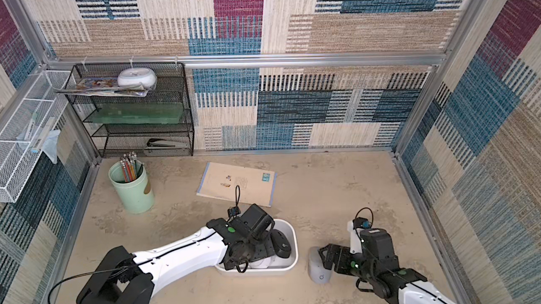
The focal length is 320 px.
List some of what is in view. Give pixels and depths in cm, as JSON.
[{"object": "coloured pencils bunch", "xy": [131, 168], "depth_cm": 97.5}, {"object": "magazine on shelf", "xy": [102, 86], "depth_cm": 93.4}, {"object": "black wire mesh shelf", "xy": [153, 126], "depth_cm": 116.3}, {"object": "mint green pencil cup", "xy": [137, 196], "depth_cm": 100.8}, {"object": "white oval device on shelf", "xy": [146, 77], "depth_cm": 89.5}]
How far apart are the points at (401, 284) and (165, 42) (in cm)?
85.5
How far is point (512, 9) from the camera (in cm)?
75.0
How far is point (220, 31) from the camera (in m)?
0.907
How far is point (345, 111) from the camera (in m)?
1.139
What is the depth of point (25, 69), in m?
0.884
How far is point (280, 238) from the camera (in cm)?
95.4
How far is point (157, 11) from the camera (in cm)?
85.4
